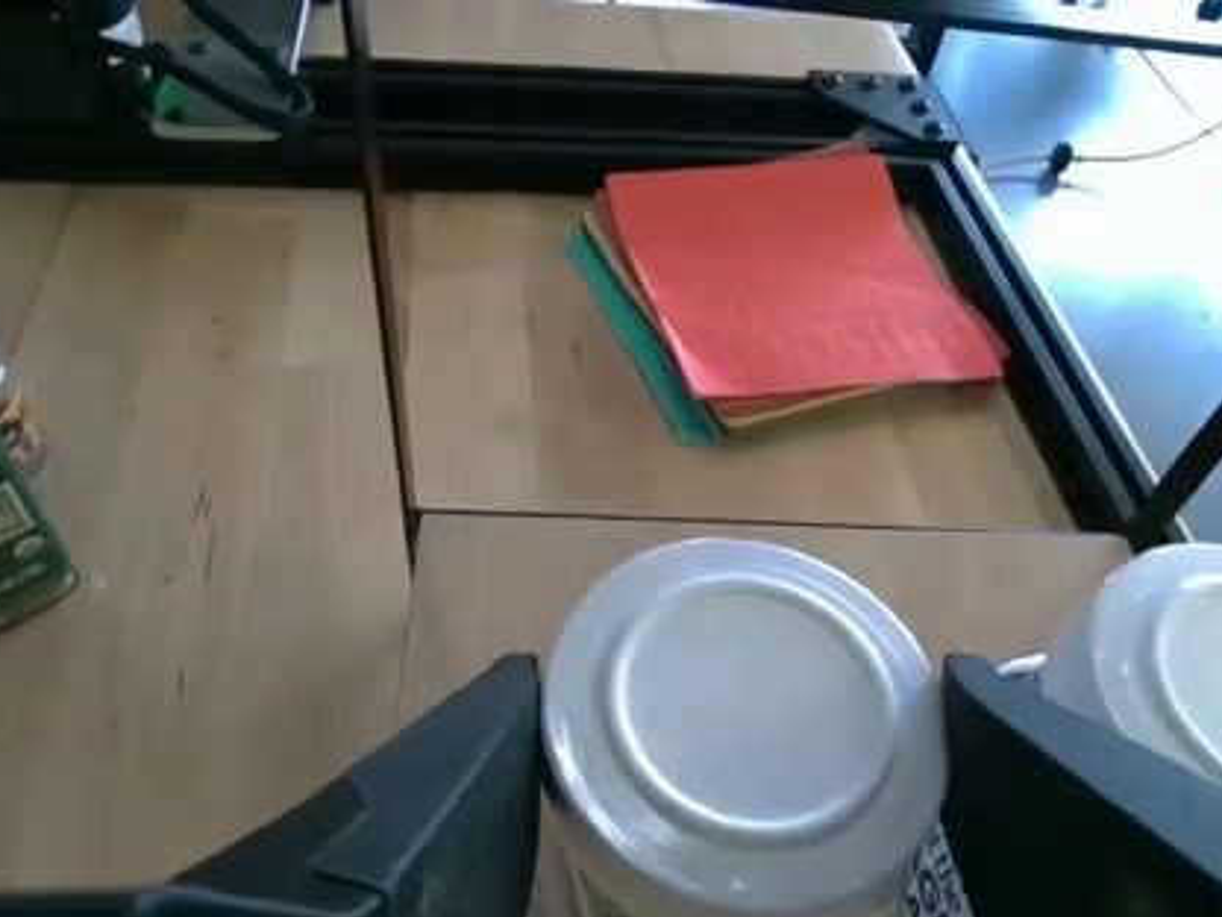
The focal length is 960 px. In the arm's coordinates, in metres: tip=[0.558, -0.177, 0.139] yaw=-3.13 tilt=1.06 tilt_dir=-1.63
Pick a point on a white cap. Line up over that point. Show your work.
White cap: at (741, 703)
Where the gripper would land: (744, 696)
Gap right in the picture ≈ -0.002 m
Gap up in the picture ≈ -0.005 m
Picture right, in the arm's axes = (cos(yaw), sin(yaw)) = (cos(-3.13), sin(-3.13)) = (-1.000, -0.012)
Picture up, in the arm's axes = (-sin(yaw), cos(yaw)) = (0.012, -1.000)
Move = gap right × picture right + gap up × picture up = -0.002 × (-1.000, -0.012) + (-0.005) × (0.012, -1.000) = (0.002, 0.005) m
Target = tip + move = (0.558, -0.177) + (0.002, 0.005) = (0.560, -0.172) m
Distance to move = √(0.002² + 0.005²) = 0.005 m
Already lined up (within 0.02 m)? 0.005 < 0.02, so yes
